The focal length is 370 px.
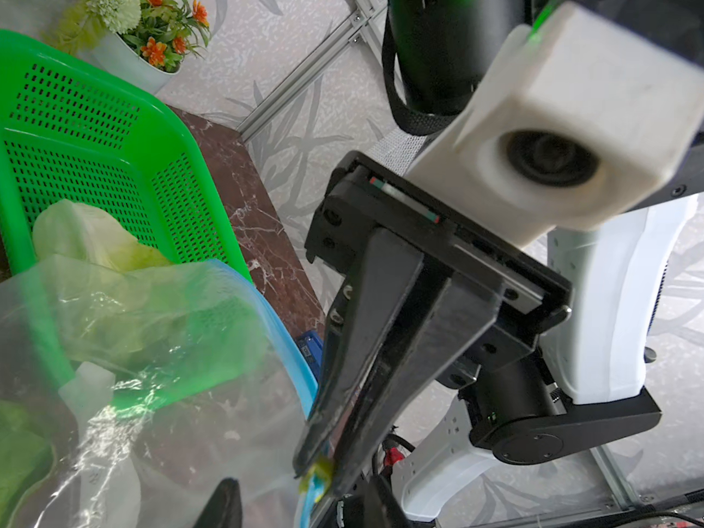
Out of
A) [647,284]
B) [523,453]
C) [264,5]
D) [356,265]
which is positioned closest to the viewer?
[356,265]

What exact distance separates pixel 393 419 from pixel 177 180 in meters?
0.502

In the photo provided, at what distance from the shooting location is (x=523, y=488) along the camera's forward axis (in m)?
0.764

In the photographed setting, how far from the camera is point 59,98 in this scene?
395 millimetres

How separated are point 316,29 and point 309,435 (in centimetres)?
85.4

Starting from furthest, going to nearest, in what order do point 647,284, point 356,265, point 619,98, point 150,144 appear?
point 150,144, point 647,284, point 356,265, point 619,98

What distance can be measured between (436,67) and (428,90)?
0.034 ft

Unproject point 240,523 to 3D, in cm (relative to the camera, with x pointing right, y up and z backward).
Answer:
(-2.8, -6.1, -8.6)

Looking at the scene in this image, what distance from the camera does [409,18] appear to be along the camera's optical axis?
163 mm

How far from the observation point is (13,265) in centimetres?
25.0

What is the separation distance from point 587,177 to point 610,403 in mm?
312

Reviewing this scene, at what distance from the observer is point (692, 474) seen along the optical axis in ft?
2.270

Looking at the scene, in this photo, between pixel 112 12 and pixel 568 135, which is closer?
pixel 568 135

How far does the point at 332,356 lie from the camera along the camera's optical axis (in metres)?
0.157

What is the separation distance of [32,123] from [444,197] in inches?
19.43

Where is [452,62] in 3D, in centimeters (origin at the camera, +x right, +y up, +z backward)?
(4.1, 7.8, -16.5)

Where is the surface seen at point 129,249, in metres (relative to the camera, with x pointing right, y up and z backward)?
(-0.218, 0.013, -0.335)

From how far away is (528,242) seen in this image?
145 millimetres

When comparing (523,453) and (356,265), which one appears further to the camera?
(523,453)

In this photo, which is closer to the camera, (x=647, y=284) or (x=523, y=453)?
(x=647, y=284)

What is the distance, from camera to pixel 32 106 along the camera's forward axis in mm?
380

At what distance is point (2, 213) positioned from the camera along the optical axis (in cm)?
25.7

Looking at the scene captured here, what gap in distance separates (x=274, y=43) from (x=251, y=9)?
0.339 feet
